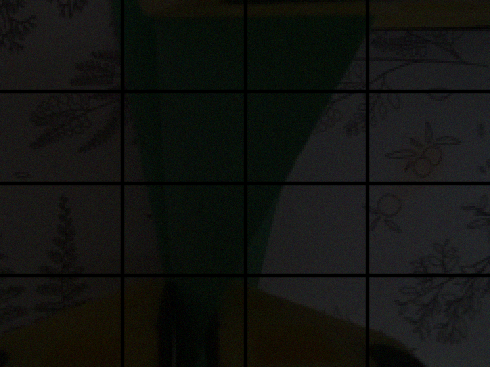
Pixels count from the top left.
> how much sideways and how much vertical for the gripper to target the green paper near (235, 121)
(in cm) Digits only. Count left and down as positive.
-0.7, -4.2
